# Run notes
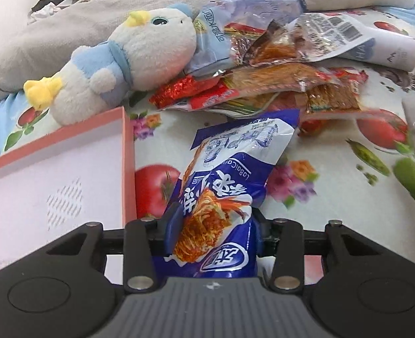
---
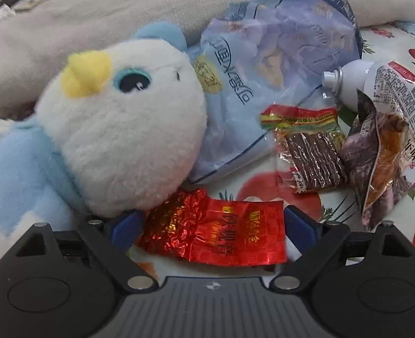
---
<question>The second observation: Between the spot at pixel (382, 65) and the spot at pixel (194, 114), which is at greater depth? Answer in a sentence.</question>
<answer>Given the spot at pixel (382, 65) and the spot at pixel (194, 114), the farther one from the lens is the spot at pixel (382, 65).</answer>
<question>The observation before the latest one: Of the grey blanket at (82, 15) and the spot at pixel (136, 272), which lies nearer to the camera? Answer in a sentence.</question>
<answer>Comparing the grey blanket at (82, 15) and the spot at pixel (136, 272), the smaller distance from the camera belongs to the spot at pixel (136, 272).</answer>
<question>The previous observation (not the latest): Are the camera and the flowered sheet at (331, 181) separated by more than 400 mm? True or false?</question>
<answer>false</answer>
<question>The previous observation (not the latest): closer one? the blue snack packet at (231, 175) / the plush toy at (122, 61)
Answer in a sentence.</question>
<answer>Of the blue snack packet at (231, 175) and the plush toy at (122, 61), nearest the camera position is the blue snack packet.</answer>
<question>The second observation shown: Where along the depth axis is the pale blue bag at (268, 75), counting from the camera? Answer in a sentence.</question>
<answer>The pale blue bag at (268, 75) has a depth from the camera of 205 mm.</answer>
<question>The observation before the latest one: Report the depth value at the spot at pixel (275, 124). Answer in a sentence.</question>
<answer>The camera sees the spot at pixel (275, 124) at a depth of 172 mm.</answer>
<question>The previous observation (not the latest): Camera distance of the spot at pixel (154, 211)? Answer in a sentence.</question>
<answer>The spot at pixel (154, 211) appears at a camera distance of 211 mm.</answer>
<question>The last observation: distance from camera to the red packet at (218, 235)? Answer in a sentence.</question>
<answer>The camera is separated from the red packet at (218, 235) by 153 mm.</answer>
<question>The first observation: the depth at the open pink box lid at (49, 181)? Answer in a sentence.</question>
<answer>From the lens, the open pink box lid at (49, 181) is about 255 mm away.</answer>
